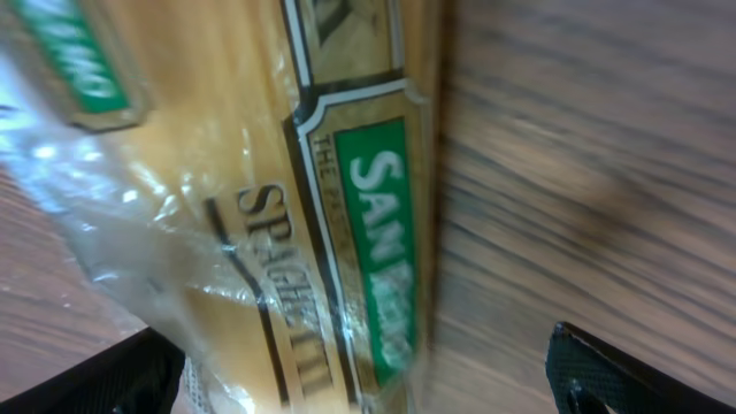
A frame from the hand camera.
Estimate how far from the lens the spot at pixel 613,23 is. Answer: About 7.7 centimetres.
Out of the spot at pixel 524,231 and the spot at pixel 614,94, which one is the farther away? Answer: The spot at pixel 524,231.
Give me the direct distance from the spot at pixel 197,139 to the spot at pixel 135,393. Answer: About 5.5 centimetres.
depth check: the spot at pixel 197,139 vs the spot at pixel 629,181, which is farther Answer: The spot at pixel 629,181.
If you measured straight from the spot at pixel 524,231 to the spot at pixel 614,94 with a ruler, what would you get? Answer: About 4.2 centimetres.
